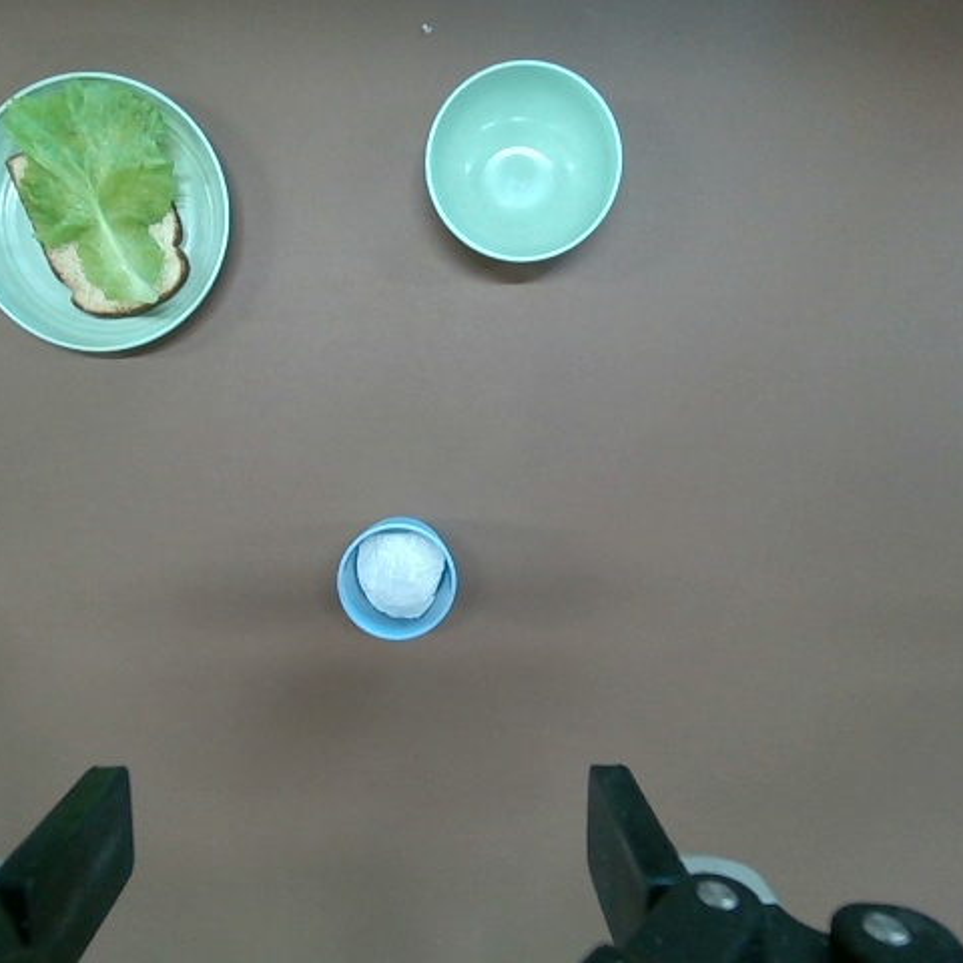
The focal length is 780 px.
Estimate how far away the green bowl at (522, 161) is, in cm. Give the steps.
Real size ≈ 13.5 cm
Opposite edges: (523, 61), (523, 261)
Size in pixels = 261 - 61 = 200 px
Distance = focal length * real size / size in pixels = 780 * 13.5 / 200 = 52.6 cm
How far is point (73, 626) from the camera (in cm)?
62.7
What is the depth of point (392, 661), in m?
0.63
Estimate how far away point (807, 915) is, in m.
0.65
